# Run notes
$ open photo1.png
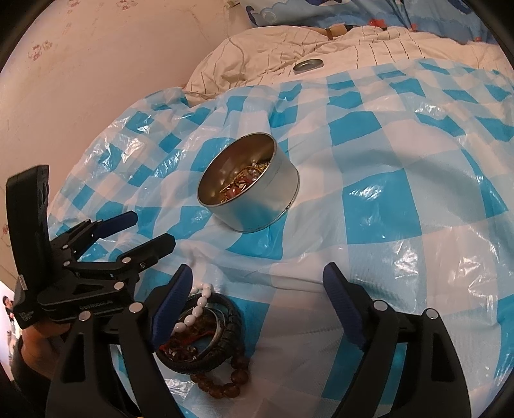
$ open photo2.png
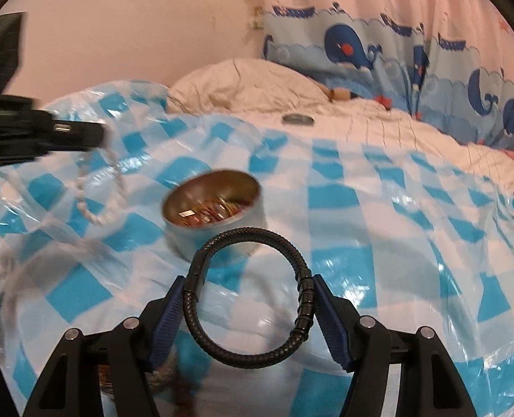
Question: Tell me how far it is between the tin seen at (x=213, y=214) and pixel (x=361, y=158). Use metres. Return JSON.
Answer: {"estimate_m": 0.318}

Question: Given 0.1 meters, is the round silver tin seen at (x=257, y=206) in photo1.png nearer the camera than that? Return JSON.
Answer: {"estimate": false}

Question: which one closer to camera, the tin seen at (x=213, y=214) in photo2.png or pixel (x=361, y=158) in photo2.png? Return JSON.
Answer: {"estimate": "tin seen at (x=213, y=214) in photo2.png"}

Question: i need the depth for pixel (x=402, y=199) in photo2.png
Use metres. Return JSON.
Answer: {"estimate_m": 0.252}

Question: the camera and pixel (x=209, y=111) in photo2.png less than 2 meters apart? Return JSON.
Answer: {"estimate": true}

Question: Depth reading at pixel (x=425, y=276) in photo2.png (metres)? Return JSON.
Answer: {"estimate_m": 0.127}

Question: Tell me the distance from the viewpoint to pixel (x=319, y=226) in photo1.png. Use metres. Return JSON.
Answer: {"estimate_m": 0.144}

